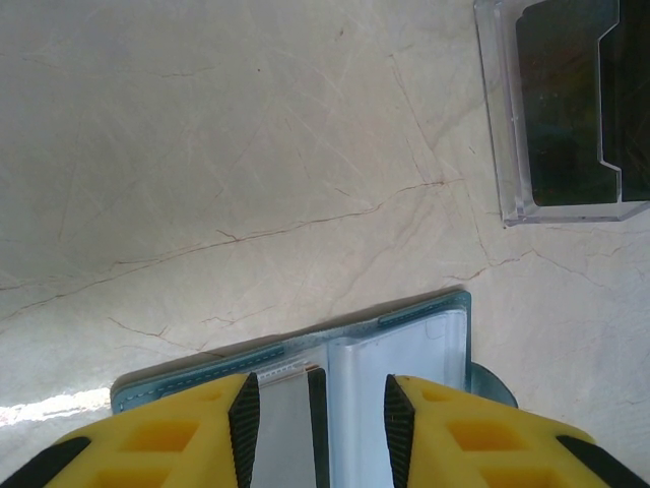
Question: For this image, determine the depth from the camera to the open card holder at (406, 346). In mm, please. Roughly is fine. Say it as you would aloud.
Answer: One hundred seventy-two millimetres

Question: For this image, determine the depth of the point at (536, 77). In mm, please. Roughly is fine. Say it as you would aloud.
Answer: One hundred seventy-six millimetres

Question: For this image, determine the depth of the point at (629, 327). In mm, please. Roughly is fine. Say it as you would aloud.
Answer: Two hundred ninety-seven millimetres

